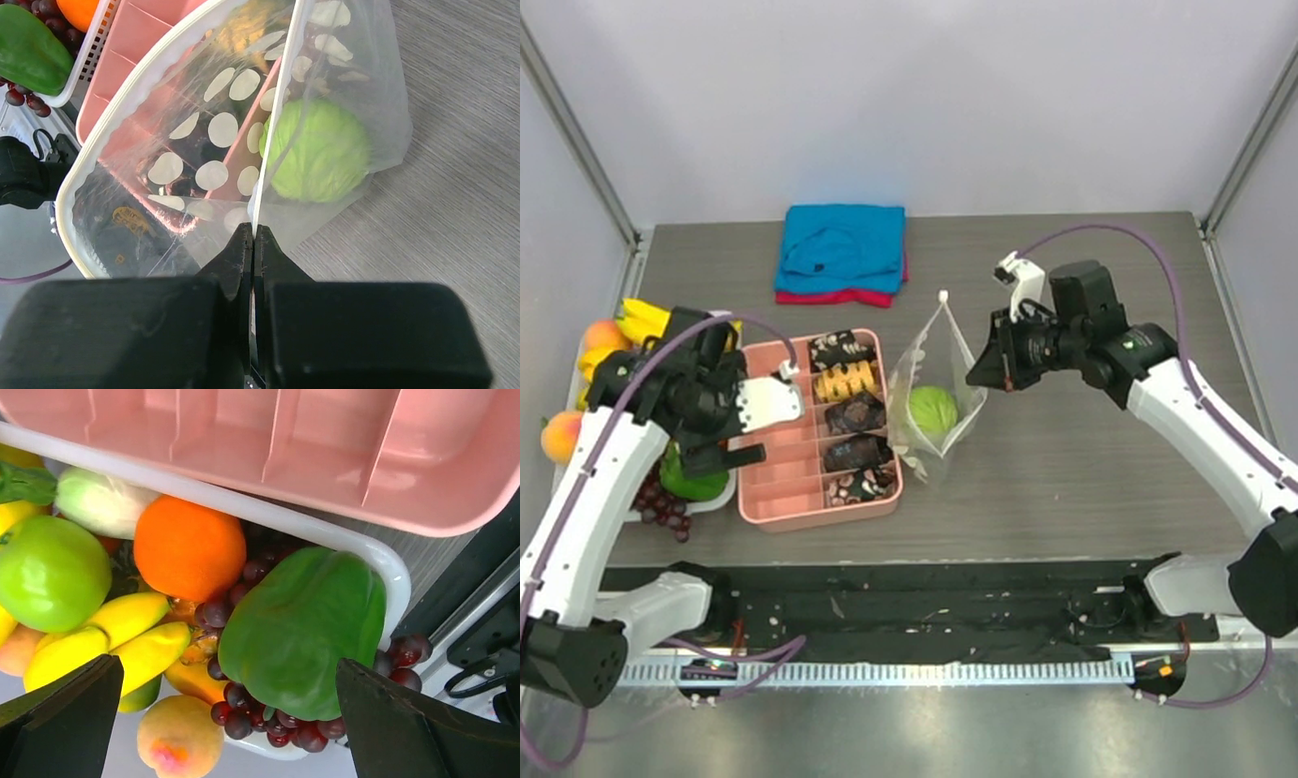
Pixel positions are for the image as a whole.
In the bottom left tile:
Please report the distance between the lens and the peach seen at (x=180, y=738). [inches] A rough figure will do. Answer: I'd estimate 12 in.
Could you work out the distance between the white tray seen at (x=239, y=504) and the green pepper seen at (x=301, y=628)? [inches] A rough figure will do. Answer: Straight line: 3 in.
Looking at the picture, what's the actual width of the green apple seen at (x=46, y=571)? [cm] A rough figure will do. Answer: Looks like 7 cm.
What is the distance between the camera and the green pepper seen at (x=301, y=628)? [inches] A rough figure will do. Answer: Its depth is about 7 in.
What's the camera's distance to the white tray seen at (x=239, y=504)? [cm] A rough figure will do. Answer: Approximately 20 cm.
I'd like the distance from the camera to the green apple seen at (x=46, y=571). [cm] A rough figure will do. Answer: The depth is 23 cm.
